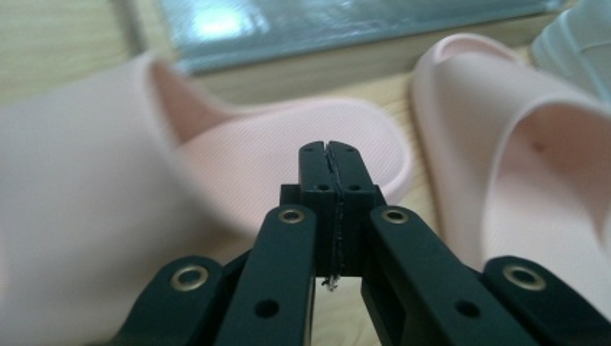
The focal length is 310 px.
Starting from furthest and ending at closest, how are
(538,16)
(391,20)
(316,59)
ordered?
(538,16) > (391,20) > (316,59)

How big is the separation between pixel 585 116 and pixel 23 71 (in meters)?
0.346

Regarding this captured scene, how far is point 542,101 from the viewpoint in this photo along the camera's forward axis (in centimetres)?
15.4

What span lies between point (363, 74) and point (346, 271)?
21.3 cm

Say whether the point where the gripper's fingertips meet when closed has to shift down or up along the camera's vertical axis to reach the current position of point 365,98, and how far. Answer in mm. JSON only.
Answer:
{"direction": "up", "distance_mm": 55}

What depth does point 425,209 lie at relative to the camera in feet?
0.676

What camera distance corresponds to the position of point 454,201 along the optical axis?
190 mm

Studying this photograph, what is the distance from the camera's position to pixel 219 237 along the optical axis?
115mm

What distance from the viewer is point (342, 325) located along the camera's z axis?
161mm

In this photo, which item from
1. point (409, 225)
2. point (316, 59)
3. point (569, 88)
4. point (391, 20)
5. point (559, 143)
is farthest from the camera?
point (391, 20)

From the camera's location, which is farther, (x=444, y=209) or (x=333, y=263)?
(x=444, y=209)

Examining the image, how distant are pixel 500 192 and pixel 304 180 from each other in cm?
16.2

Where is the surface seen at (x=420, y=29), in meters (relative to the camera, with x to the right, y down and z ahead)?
(0.112, -0.140, 0.303)

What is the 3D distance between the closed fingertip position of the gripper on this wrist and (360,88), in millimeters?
166

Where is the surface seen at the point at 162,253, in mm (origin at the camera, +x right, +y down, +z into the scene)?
(-55, 30, 118)

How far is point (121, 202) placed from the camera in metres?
0.114

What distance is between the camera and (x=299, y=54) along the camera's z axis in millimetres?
261

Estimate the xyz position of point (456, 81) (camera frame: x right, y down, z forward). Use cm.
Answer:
(10.0, -6.1, 20.6)

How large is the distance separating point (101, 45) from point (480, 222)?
0.280 metres

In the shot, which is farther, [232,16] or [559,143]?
[232,16]

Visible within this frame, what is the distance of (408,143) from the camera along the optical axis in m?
0.234

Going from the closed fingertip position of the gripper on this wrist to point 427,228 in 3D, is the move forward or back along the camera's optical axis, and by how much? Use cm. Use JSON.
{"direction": "back", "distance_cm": 3.5}

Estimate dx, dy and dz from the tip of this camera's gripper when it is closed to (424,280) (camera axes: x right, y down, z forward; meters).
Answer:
(0.017, 0.024, -0.051)

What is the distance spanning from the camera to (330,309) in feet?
0.538

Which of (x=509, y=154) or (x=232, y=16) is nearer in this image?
(x=509, y=154)

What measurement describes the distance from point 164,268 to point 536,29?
456 mm

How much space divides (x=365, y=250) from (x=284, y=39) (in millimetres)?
226
